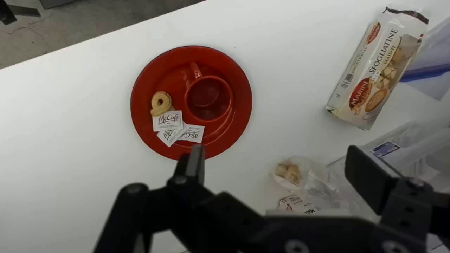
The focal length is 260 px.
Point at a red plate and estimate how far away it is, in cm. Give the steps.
Pixel: (242, 91)
Edge pixels: (130, 105), (251, 100)
Size in pixels = sqrt((251 - 130)**2 + (105 - 100)**2) = 121 px
True size ~ 25.6 cm
Depth = focal length * true size / size in pixels = 260 * 25.6 / 121 = 55.0 cm
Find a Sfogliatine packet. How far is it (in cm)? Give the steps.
Pixel: (379, 70)
Edge pixels: (355, 50), (401, 76)
Size in pixels = sqrt((401 - 355)**2 + (76 - 50)**2) = 53 px
True size ~ 11.1 cm
Depth = focal length * true size / size in pixels = 260 * 11.1 / 53 = 54.5 cm
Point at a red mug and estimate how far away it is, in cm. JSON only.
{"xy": [208, 98], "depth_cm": 55.2}
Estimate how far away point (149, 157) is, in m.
0.60
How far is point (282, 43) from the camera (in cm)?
56.5
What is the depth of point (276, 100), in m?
0.61
